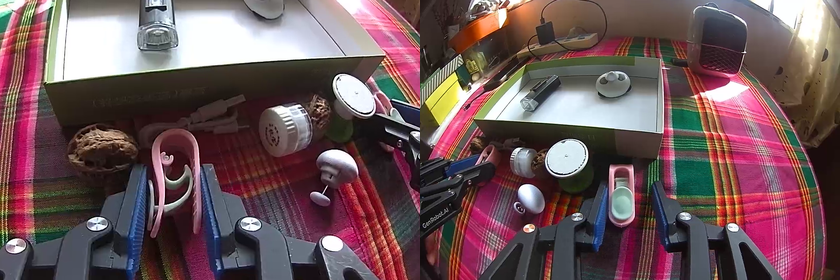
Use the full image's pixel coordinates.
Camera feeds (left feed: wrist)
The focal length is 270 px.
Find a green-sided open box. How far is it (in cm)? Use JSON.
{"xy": [203, 87], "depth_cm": 14.1}
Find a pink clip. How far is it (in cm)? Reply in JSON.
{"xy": [158, 171], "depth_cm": 11.3}
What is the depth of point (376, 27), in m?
0.266
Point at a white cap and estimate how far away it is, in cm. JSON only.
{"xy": [347, 109], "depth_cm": 12.9}
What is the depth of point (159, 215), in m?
0.105
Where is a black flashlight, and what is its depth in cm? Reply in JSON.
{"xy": [156, 16], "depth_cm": 17.4}
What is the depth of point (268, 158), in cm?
14.1
